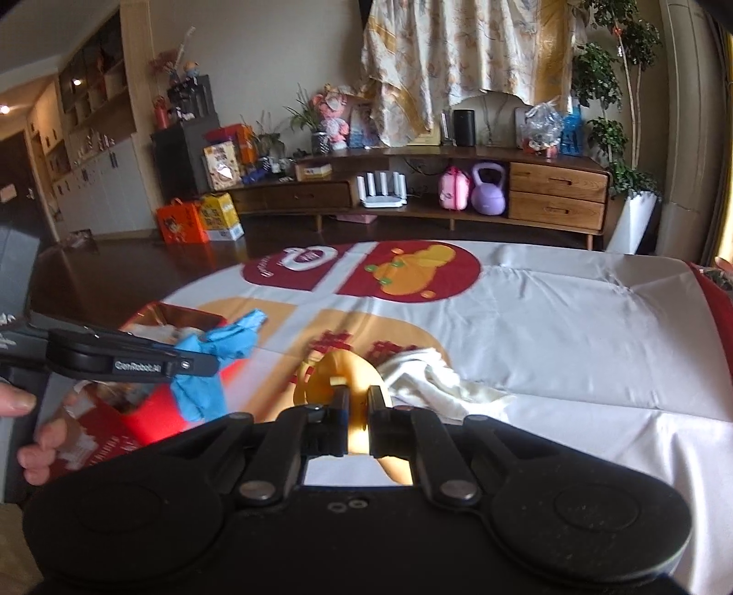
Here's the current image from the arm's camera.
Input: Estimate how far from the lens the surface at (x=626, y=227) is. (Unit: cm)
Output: 128.8 cm
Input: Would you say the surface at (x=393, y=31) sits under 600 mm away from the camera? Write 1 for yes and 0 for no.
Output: 0
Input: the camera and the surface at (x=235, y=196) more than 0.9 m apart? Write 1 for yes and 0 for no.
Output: 1
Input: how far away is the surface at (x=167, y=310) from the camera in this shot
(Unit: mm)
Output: 461 mm
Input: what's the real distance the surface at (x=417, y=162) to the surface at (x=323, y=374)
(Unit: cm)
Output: 200.1 cm
